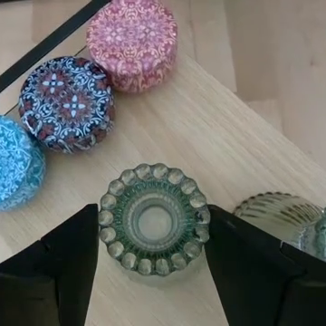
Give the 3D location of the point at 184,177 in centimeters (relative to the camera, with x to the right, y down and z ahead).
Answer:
(0.7, 0.5, 10.4)

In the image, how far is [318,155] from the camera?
36.7cm

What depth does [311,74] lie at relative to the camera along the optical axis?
39.6 centimetres

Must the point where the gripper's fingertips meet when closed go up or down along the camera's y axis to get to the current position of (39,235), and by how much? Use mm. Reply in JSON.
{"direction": "down", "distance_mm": 31}

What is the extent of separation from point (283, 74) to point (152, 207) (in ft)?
1.17

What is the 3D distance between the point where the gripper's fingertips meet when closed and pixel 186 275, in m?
0.10

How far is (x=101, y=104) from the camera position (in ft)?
0.59

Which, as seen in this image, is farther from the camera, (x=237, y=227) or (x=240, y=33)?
(x=240, y=33)

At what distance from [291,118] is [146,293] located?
11.41 inches

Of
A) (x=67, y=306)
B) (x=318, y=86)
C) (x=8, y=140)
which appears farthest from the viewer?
(x=318, y=86)

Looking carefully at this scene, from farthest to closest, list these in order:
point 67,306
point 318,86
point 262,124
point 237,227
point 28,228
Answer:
point 318,86 → point 262,124 → point 28,228 → point 237,227 → point 67,306

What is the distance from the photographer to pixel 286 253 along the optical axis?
0.239 ft

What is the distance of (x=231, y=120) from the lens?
0.723 feet

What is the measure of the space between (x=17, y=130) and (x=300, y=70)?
0.36 metres

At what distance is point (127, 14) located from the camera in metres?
0.20

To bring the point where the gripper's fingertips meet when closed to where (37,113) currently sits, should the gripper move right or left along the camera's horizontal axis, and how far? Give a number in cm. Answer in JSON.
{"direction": "left", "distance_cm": 7.5}

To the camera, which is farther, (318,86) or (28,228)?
(318,86)

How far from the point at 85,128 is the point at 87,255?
0.11 meters

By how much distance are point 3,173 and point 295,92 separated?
1.165 feet

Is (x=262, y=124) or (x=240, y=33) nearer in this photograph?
(x=262, y=124)

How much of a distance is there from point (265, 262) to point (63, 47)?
7.61 inches

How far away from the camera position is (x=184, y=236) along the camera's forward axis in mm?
101

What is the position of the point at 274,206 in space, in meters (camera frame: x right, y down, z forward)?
(0.065, 0.026, 0.184)

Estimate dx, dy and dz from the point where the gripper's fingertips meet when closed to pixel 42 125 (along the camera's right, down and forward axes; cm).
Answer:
(-7.1, -4.4, 6.7)

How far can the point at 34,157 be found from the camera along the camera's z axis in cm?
17.9

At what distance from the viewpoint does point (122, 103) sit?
22.4 cm

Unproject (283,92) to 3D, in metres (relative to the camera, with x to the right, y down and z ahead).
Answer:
(0.148, -0.089, 0.390)
